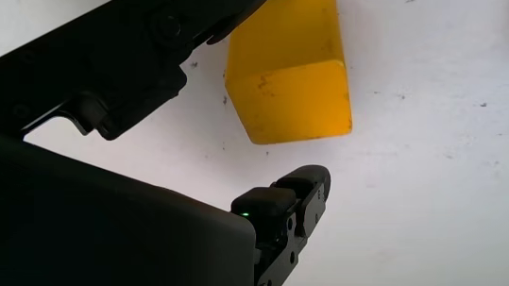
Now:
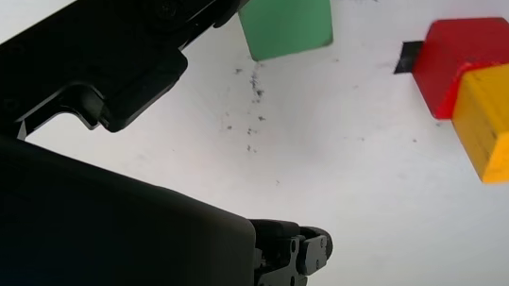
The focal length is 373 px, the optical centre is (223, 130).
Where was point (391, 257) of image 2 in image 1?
[404, 251]
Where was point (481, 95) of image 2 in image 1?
out of view
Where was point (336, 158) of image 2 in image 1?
[356, 123]
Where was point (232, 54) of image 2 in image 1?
out of view
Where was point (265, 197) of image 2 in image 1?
[249, 172]
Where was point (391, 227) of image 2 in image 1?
[413, 218]
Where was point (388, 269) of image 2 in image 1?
[397, 263]
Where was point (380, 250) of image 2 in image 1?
[391, 243]
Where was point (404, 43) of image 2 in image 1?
out of view
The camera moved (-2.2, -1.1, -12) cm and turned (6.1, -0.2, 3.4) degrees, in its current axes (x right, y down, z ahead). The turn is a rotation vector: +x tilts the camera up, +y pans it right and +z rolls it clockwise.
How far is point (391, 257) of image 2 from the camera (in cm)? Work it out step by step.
Match in image 1: (404, 251)
Lens distortion: small
Without the rotation = (404, 251) rotated by (-6.1, 0.2, -3.4) degrees = (421, 285)
Parallax in x = 421 − 391 = 30 px
Pixels from centre = 421 − 223 = 198 px
Depth = (focal length × move right − pixels from centre × move ahead) / parallax = (373 × (-2.2) − 198 × (-12)) / 30 = (-820.6 − (-2376)) / 30 = 1555.4 / 30 = 51.8 cm
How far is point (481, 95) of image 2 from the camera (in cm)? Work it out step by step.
Match in image 1: out of view, so can't triangulate
Depth ≈ 20.1 cm
